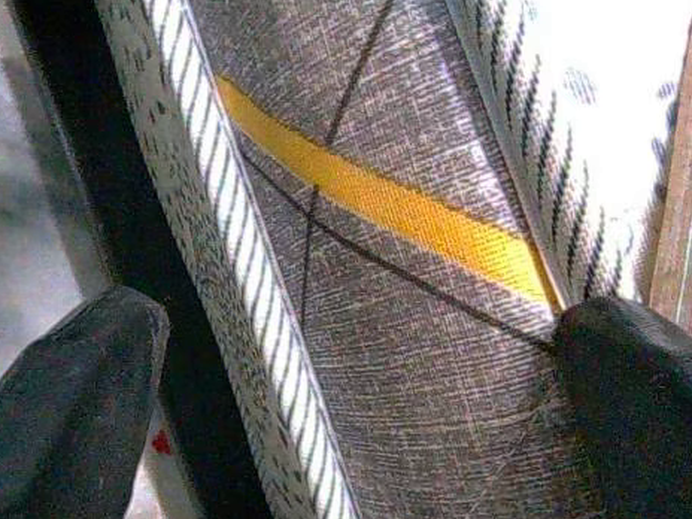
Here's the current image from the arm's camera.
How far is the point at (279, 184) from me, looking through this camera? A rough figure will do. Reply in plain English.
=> The point at (279, 184) sits about 135 millimeters away.
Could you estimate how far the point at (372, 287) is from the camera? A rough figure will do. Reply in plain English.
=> The camera is 123 millimeters from the point at (372, 287).
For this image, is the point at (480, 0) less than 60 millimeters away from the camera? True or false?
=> false
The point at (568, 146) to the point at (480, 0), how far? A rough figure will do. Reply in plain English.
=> Roughly 28 millimeters.
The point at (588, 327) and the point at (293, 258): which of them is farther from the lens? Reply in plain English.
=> The point at (293, 258) is further.
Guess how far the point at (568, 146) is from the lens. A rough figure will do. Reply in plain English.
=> About 104 millimeters from the camera.
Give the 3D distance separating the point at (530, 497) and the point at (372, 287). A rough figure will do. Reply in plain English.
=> They're about 49 millimeters apart.
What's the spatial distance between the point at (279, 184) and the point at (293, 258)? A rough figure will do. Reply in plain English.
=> Roughly 17 millimeters in a straight line.
